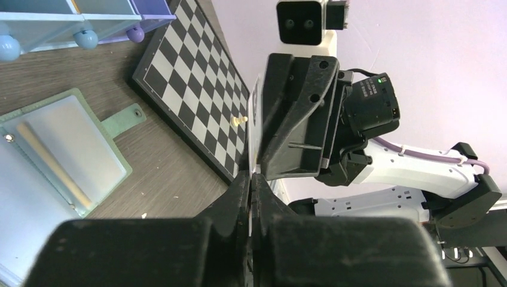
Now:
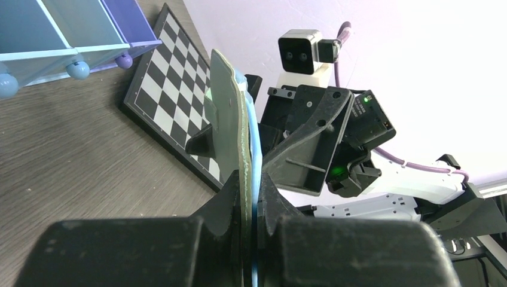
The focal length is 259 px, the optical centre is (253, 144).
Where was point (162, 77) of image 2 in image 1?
[174, 55]
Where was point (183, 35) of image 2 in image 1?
[199, 13]
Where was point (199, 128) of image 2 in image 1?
[209, 111]
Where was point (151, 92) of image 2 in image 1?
[162, 69]
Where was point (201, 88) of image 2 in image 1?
[214, 70]
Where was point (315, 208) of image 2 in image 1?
[316, 202]
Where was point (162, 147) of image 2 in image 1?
[169, 128]
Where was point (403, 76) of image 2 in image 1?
[426, 74]
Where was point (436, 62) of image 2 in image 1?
[463, 62]
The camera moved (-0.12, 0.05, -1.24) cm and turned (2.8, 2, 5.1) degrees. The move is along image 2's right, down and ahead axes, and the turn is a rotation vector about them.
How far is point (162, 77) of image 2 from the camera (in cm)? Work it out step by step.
In image 1: (174, 55)
Lens distortion: small
Without the rotation = (174, 55) rotated by (-2.8, -2, -5.1) degrees = (158, 76)
Shift in x = 158 - 162 = -4 px, too small to triangulate
Estimated depth ≈ 41.6 cm
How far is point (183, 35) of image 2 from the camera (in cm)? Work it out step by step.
In image 1: (199, 13)
Lens distortion: small
Without the rotation = (199, 13) rotated by (-2.8, -2, -5.1) degrees = (180, 33)
Shift in x = 180 - 183 = -3 px, too small to triangulate
Estimated depth ≈ 54.9 cm
